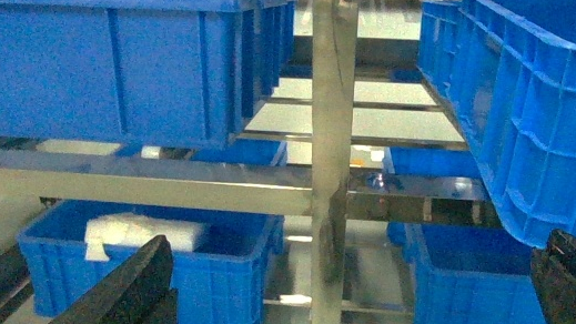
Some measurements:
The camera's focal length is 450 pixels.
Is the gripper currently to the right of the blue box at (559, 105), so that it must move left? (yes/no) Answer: no
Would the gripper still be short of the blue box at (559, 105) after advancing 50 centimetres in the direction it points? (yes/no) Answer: no
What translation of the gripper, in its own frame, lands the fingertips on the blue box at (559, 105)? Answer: right: 16.2 centimetres; down: 7.0 centimetres; forward: 21.0 centimetres
